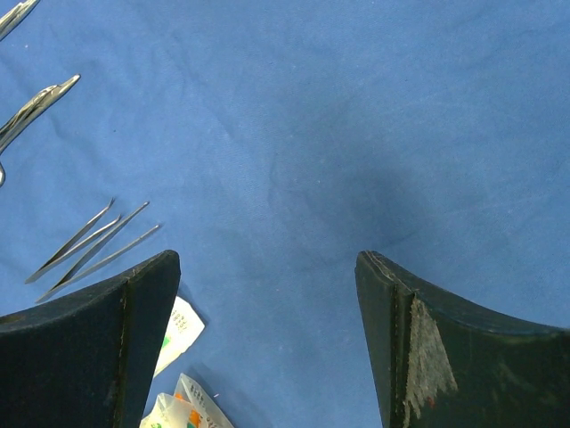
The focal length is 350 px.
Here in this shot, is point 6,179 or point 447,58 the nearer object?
point 447,58

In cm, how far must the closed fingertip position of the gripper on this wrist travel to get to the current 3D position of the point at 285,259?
8.2

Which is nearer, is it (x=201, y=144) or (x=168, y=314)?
(x=168, y=314)

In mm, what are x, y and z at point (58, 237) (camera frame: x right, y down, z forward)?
(-187, 17, 286)

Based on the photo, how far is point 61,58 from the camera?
0.914 ft

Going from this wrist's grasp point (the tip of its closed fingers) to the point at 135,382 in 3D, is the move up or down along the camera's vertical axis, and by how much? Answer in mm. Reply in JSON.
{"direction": "down", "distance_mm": 32}

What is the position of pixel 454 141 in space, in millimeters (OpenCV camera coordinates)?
(97, -43, 199)

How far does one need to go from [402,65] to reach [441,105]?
0.03 m

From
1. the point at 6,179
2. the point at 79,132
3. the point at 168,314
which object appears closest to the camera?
the point at 168,314

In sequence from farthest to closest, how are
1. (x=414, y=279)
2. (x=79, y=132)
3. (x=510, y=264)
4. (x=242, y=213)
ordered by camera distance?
(x=79, y=132), (x=242, y=213), (x=510, y=264), (x=414, y=279)

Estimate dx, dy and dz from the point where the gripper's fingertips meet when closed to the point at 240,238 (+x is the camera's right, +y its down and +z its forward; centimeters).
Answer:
(-2.2, -0.2, 9.0)

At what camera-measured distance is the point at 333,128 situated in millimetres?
219

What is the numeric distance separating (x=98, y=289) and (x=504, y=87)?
21.7cm

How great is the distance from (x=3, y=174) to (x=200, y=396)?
10.01 inches

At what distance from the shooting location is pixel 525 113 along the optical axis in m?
0.19

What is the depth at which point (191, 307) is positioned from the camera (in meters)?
0.25

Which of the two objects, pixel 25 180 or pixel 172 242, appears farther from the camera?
pixel 25 180

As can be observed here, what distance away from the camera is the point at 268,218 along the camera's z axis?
0.23 meters

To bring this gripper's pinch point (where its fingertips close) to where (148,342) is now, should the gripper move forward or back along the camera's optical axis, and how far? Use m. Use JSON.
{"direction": "back", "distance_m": 0.038}

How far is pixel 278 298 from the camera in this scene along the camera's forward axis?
0.763ft

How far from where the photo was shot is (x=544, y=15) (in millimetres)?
185

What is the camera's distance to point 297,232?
228 mm

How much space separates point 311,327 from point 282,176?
0.10m

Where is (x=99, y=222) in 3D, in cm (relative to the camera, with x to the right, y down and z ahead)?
(-14.6, 0.4, 27.3)

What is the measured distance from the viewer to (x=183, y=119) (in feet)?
0.81

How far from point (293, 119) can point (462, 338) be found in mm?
185
